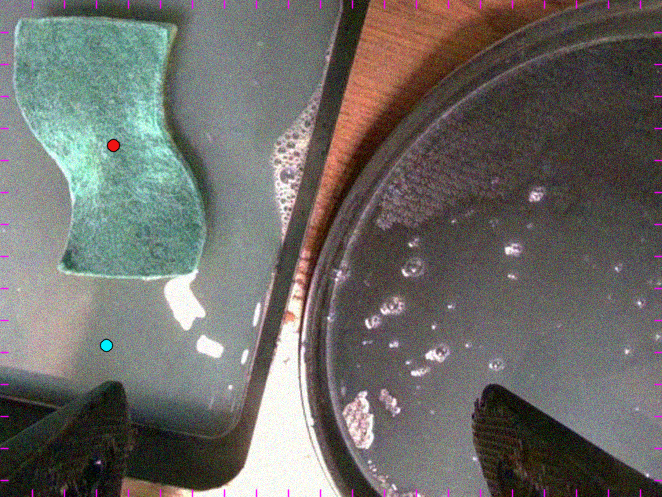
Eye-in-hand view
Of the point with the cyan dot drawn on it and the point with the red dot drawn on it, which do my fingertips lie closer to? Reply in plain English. The point with the red dot drawn on it is nearest.
